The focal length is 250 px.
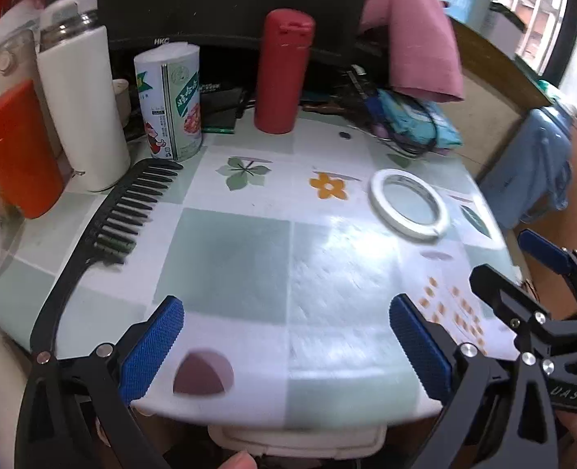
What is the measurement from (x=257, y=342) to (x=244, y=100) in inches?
12.87

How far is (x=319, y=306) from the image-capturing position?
0.18m

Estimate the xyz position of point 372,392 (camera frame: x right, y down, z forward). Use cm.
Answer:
(5.8, 10.9, 14.1)

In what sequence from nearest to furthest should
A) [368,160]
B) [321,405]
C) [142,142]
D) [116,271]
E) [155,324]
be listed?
[155,324], [321,405], [116,271], [142,142], [368,160]

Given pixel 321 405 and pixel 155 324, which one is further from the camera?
pixel 321 405

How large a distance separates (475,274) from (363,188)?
0.18m

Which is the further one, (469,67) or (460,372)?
(469,67)

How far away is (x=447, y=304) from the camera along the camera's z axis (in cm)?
19.5

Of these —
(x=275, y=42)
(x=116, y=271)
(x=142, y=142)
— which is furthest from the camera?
(x=142, y=142)

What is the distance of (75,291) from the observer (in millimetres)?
145

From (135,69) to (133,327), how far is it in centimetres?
21.9

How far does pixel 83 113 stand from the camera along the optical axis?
0.461 ft

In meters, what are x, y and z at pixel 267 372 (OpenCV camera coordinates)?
(-0.013, 0.088, 0.144)

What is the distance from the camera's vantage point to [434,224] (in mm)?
242

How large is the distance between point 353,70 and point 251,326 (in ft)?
1.08

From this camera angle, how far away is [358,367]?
0.15 meters

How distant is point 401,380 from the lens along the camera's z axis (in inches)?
5.79

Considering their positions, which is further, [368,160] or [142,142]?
[368,160]

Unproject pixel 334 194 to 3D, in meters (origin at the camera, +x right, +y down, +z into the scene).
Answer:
(0.047, -0.041, 0.255)

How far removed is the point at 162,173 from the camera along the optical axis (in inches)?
9.17

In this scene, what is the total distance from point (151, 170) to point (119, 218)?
6.7 cm

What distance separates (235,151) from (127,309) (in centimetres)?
20.2

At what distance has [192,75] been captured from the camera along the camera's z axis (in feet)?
0.61
